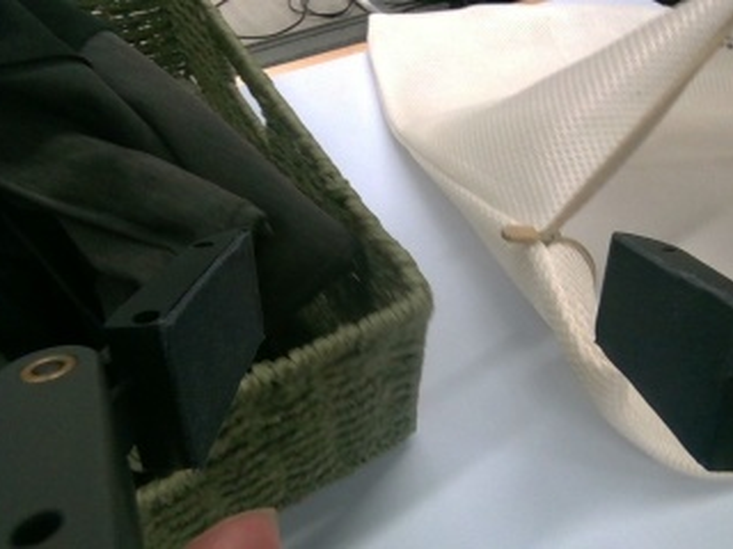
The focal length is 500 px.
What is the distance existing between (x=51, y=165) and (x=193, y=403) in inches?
5.34

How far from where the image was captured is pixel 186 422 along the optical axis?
0.248ft

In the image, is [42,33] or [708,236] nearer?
[42,33]

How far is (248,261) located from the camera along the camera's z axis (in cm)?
10.0

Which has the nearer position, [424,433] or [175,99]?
[175,99]

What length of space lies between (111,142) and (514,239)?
0.543 ft

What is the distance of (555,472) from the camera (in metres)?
0.237

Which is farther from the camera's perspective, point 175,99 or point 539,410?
point 539,410

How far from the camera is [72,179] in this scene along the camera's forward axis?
17.1cm

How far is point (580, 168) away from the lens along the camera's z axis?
23.4 centimetres

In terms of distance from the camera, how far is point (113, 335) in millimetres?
71

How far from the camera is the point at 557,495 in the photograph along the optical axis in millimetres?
231

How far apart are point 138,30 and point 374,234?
0.345 m

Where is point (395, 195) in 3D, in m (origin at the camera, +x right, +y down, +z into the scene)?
(0.021, -0.057, 0.356)

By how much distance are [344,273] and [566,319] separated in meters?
0.092

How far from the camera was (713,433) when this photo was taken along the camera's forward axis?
7.3cm

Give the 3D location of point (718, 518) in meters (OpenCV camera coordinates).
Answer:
(0.166, 0.115, 0.223)

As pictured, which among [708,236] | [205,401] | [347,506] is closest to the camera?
[205,401]

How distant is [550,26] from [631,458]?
0.439 metres

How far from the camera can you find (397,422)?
21.8cm

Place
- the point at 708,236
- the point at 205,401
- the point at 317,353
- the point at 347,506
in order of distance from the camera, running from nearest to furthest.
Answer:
the point at 205,401 → the point at 317,353 → the point at 347,506 → the point at 708,236

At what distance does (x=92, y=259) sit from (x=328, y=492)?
14.4 cm

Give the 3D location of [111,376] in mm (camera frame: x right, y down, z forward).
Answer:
(-37, 15, 74)
